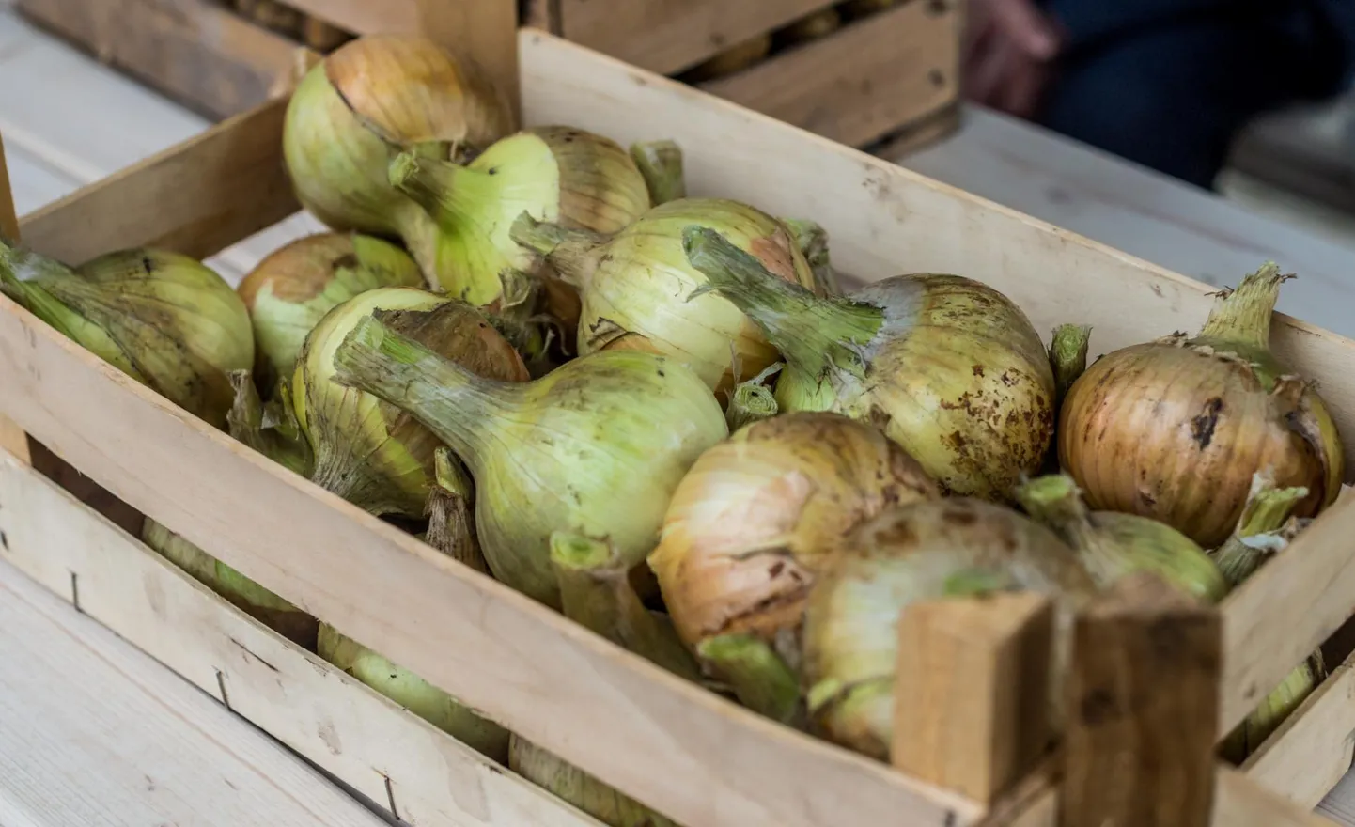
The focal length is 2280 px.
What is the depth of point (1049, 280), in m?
0.826
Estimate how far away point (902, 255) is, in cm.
87.8
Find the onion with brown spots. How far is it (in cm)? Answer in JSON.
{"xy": [907, 365], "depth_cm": 71.9}
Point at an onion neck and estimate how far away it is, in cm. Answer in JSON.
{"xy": [786, 308], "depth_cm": 72.1}
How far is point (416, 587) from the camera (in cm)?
67.3
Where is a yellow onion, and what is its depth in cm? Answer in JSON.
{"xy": [551, 444], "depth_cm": 69.3}
